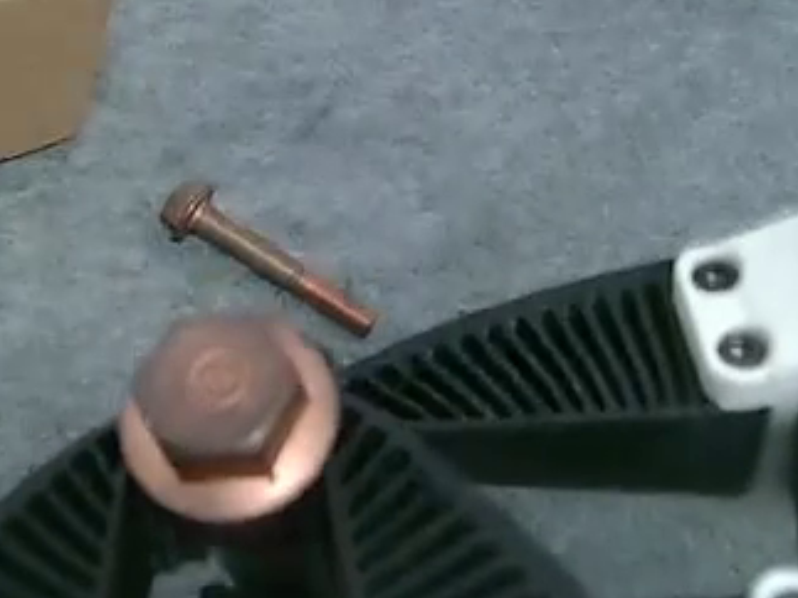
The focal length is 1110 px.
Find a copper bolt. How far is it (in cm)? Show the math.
Pixel: (191, 211)
Edge pixels: (169, 200), (344, 292)
Size in the image = √((344 - 169)² + (292 - 200)²) = 198 px
Physical size ≈ 6.2 cm
Distance from the camera = focal length × physical size / size in the image = 1110 × 6.2 / 198 = 34.8 cm
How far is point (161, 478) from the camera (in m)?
0.109
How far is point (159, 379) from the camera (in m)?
0.108
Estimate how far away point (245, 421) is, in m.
0.105
